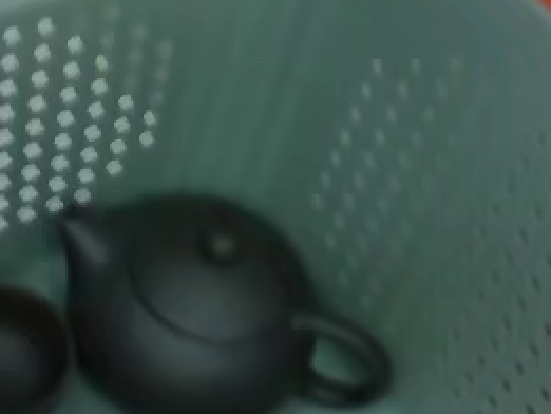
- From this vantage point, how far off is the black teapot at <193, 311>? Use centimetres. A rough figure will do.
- approximately 39 centimetres
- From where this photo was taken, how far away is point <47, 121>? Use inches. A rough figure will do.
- approximately 15 inches
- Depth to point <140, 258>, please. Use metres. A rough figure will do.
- approximately 0.39 metres
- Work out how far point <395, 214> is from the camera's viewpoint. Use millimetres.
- approximately 394 millimetres
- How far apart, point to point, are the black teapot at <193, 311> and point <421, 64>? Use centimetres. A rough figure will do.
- approximately 10 centimetres
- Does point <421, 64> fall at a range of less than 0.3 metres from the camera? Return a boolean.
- false
